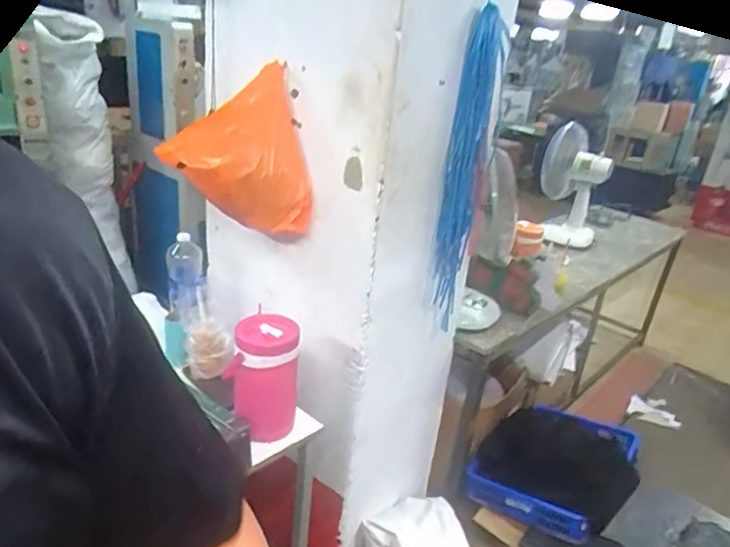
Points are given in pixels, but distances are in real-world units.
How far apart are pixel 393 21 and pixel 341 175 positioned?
0.351 meters

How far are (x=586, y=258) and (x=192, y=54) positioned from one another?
1.994m

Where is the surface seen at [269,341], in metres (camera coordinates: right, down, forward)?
(-0.209, 0.148, 1.251)

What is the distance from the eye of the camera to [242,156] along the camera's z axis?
1.320 metres

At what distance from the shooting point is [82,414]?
8.43 inches

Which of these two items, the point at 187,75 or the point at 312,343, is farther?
the point at 187,75

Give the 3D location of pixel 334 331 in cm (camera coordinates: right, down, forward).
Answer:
(-8.0, 15.1, 149.8)

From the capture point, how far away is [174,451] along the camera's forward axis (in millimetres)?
323

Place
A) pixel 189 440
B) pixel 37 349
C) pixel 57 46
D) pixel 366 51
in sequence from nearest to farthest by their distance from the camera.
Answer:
pixel 37 349
pixel 189 440
pixel 366 51
pixel 57 46

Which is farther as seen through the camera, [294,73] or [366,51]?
[294,73]

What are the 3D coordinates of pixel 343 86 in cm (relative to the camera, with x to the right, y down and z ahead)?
(-4.7, -40.7, 124.9)

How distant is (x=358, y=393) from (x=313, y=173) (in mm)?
589

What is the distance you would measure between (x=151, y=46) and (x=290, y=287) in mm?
1696

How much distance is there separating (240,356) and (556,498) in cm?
124.6

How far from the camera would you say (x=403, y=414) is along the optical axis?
174.6cm

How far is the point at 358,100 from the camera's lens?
1.226m

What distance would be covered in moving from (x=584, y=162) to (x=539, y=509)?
1602 millimetres

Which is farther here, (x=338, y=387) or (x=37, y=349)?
(x=338, y=387)

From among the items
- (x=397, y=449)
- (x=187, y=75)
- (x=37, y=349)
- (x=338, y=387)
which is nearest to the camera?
(x=37, y=349)

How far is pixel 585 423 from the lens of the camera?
7.839ft

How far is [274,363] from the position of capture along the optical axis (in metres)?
1.195

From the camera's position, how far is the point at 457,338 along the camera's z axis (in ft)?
6.083

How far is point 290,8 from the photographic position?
1274 millimetres
